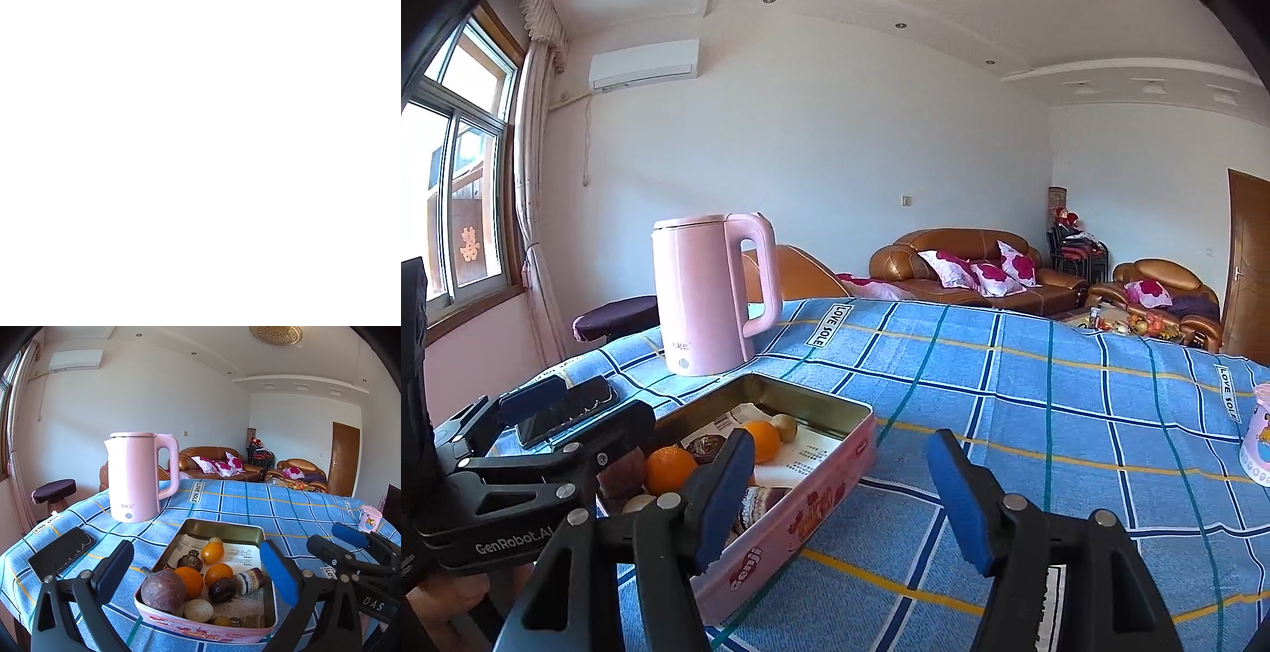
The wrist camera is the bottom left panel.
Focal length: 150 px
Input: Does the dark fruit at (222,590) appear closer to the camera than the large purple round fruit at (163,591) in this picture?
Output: No.
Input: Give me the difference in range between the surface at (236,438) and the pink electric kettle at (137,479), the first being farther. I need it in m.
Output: 3.52 m.
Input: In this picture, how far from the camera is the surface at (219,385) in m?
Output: 2.93 m.
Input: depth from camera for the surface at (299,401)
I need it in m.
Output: 2.89 m.
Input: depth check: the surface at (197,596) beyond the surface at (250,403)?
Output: No.
